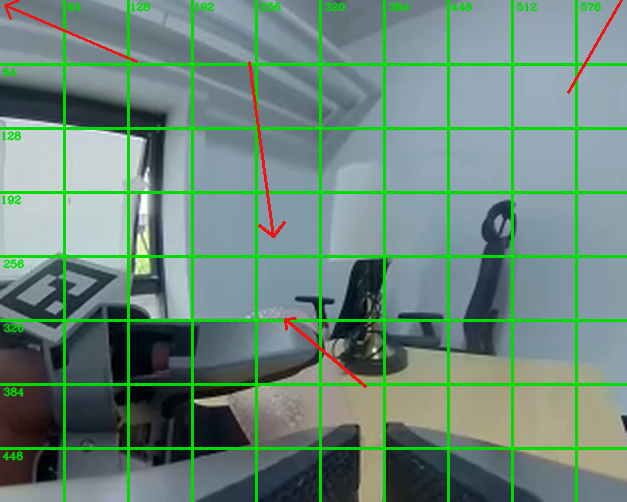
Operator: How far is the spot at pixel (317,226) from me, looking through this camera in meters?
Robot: 2.05 m
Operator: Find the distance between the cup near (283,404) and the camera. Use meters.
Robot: 0.16 m
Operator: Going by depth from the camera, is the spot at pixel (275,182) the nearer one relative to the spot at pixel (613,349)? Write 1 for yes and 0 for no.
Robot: 0
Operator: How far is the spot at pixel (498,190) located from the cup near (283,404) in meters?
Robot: 1.56 m
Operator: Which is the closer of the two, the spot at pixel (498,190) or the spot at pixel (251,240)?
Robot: the spot at pixel (498,190)
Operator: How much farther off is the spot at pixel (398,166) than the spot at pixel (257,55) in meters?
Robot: 0.29 m
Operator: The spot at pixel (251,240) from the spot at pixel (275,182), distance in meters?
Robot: 0.40 m
